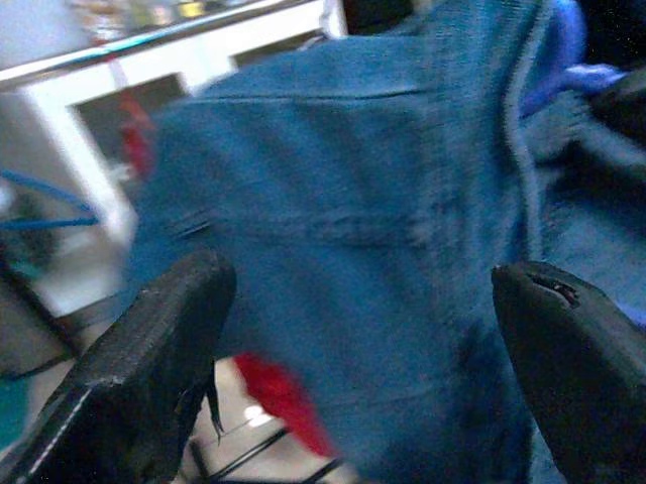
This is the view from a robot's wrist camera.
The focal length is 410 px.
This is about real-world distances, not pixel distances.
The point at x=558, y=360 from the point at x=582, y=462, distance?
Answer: 1.7 cm
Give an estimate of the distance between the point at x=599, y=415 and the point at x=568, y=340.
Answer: 1.2 cm
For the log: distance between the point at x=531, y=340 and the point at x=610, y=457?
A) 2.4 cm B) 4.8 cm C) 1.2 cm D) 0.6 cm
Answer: A
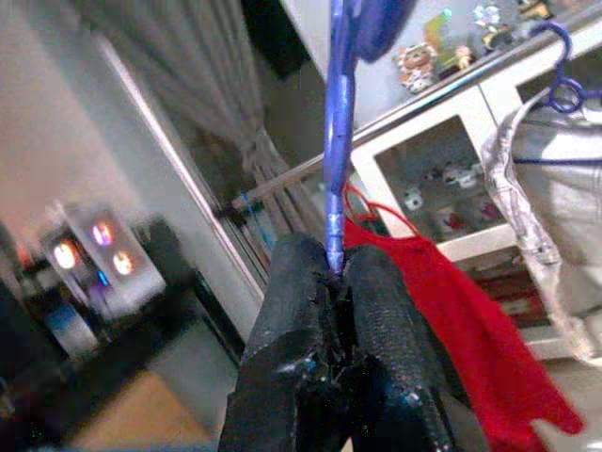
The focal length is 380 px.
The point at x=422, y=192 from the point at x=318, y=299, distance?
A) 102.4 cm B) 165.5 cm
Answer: A
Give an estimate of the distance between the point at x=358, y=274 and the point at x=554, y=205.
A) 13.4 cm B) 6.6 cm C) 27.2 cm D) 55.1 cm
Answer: D
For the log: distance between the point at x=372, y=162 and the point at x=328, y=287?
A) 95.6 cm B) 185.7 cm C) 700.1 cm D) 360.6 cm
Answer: A
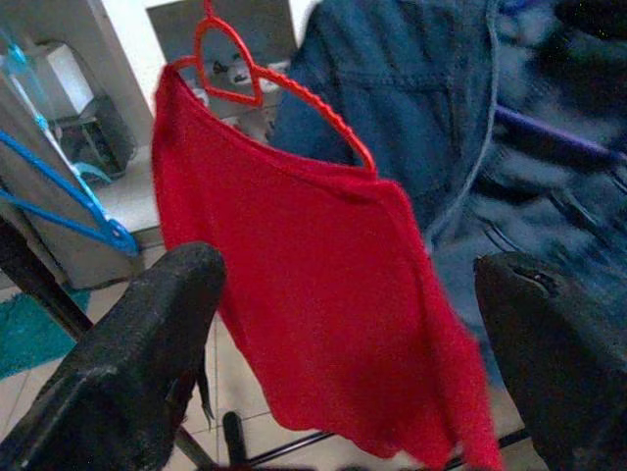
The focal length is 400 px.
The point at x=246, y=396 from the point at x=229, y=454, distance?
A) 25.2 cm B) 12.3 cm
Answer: B
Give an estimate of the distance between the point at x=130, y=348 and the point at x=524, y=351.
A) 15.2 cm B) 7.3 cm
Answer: B
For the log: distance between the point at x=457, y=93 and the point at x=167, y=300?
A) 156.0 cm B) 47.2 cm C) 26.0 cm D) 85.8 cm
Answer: C
